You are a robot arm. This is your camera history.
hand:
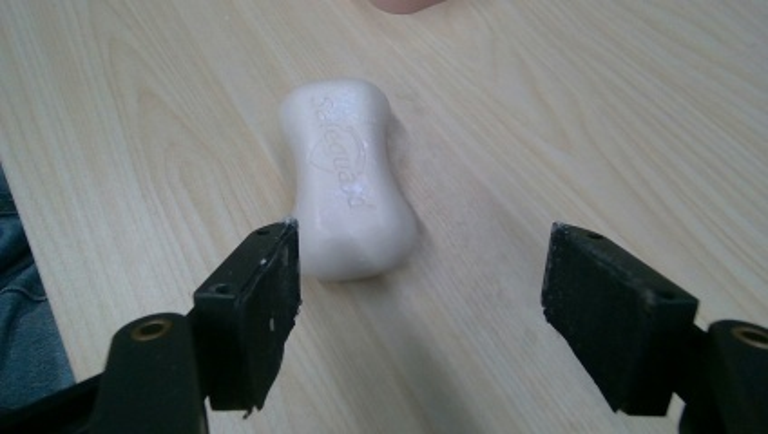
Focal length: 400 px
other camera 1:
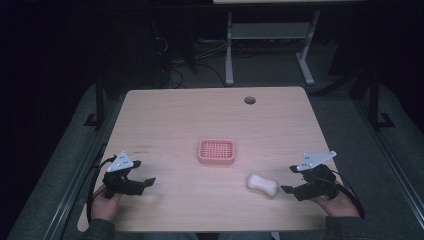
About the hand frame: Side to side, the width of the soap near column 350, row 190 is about 1.5 in.
